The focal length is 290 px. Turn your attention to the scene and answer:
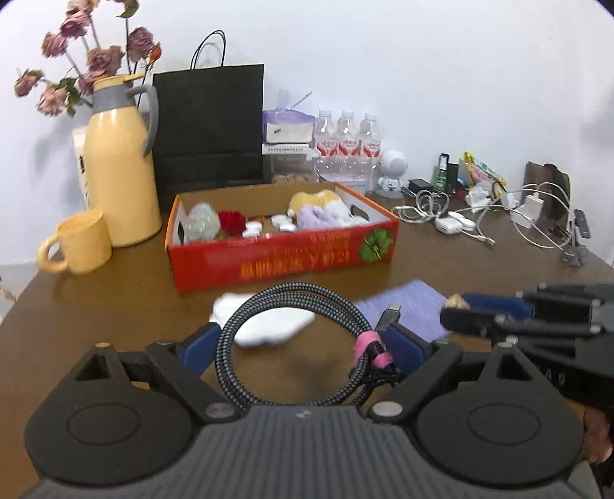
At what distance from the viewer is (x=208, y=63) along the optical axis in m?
0.551

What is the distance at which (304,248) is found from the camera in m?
0.373

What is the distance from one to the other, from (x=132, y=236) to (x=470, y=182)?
933mm

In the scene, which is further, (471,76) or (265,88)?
(471,76)

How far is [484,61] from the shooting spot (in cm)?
65.5

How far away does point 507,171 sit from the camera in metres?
0.885

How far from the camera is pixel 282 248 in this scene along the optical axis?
36.2 cm

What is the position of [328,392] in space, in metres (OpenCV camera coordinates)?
(0.021, 0.121, 0.235)

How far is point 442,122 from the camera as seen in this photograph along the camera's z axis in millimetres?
747

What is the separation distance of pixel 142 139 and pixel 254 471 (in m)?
0.516

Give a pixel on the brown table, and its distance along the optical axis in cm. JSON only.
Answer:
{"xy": [115, 291], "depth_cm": 34.1}

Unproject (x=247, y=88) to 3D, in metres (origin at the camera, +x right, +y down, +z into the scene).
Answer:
(-0.120, -0.353, 0.523)

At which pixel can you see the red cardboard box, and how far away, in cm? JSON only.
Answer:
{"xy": [284, 261], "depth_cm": 37.3}

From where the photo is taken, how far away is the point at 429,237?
0.537 meters

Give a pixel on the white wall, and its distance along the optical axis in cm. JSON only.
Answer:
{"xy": [422, 76], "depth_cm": 66.6}

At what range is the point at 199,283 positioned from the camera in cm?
34.6

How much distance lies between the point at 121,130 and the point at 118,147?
3.0cm

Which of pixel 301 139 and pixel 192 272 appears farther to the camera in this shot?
pixel 301 139

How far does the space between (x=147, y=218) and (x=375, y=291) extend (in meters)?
0.413

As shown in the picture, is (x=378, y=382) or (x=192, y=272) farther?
(x=192, y=272)

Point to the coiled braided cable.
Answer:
(295,342)
